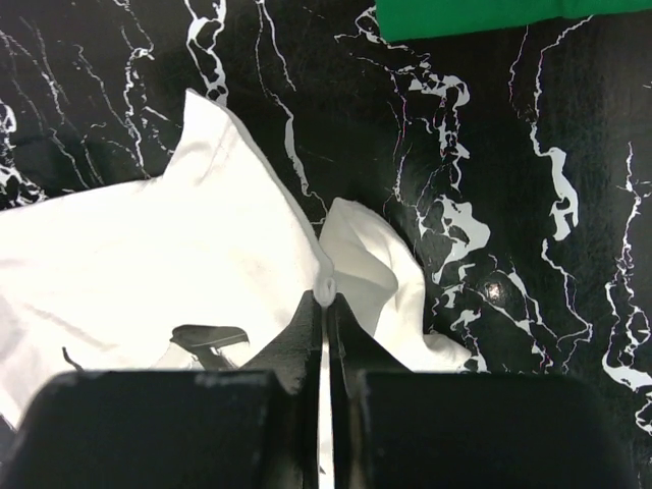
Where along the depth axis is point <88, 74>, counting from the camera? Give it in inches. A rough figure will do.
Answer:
Estimated at 10 inches.
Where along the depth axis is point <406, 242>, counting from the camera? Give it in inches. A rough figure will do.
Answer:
Estimated at 10 inches.
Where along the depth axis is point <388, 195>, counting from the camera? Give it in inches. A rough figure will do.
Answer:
Estimated at 9 inches.
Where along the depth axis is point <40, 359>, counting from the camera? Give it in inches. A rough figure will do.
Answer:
Estimated at 17 inches.
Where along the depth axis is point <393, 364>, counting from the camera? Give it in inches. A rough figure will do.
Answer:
Estimated at 3 inches.
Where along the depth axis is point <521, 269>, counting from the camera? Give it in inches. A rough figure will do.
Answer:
Estimated at 9 inches.
